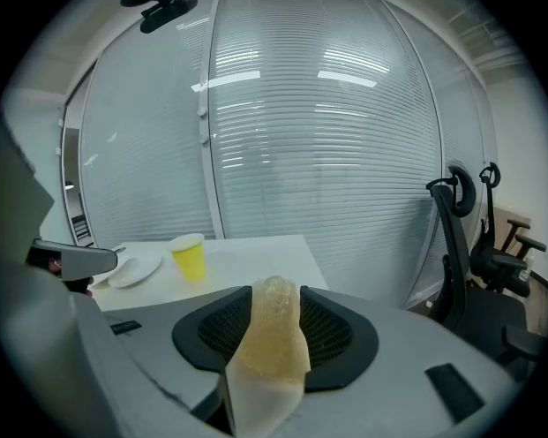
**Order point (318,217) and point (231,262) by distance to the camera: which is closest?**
Point (231,262).

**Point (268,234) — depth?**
47.7 cm.

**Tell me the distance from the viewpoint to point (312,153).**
39.0 cm.

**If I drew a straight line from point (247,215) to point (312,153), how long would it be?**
29.8 cm.

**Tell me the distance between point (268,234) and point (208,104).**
49.8 cm.

